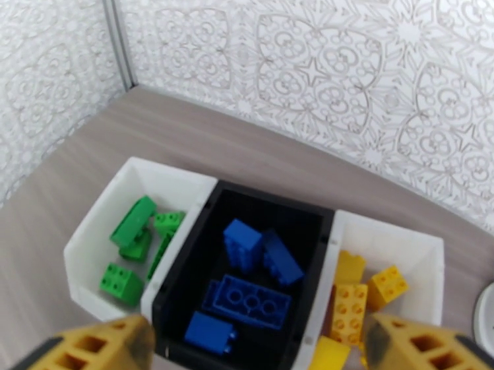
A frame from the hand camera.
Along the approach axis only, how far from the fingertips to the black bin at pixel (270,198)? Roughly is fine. The black bin at pixel (270,198): 18 cm.
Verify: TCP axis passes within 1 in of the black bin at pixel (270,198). nope
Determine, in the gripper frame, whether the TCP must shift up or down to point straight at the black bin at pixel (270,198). Go down.
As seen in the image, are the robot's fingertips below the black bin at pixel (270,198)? Yep.
